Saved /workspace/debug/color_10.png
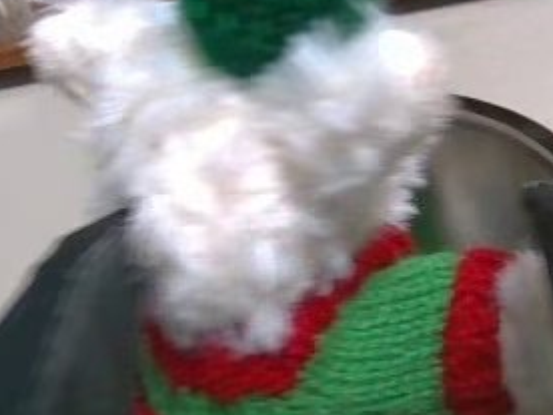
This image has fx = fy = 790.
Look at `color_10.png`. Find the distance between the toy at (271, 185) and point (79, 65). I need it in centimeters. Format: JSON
{"result_cm": 3.8}
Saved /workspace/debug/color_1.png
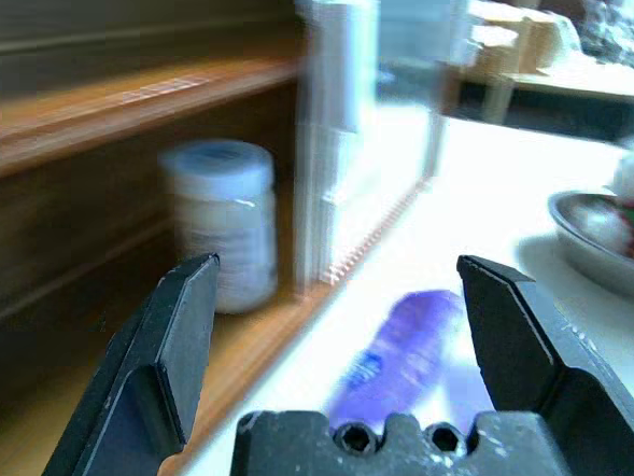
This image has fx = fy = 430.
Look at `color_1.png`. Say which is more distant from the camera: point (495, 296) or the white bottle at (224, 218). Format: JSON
{"result": "white bottle at (224, 218)"}
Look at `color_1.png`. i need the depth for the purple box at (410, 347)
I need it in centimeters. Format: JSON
{"result_cm": 21.9}
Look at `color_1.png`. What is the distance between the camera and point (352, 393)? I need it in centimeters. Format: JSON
{"result_cm": 19.8}
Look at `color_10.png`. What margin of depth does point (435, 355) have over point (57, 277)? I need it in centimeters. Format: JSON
{"result_cm": 3.1}
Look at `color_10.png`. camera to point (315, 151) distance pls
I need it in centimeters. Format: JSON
{"result_cm": 12.0}
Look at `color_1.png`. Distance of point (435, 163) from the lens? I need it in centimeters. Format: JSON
{"result_cm": 51.5}
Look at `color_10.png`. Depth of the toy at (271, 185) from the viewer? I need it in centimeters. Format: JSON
{"result_cm": 11.9}
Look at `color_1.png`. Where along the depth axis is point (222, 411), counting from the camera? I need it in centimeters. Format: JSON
{"result_cm": 22.1}
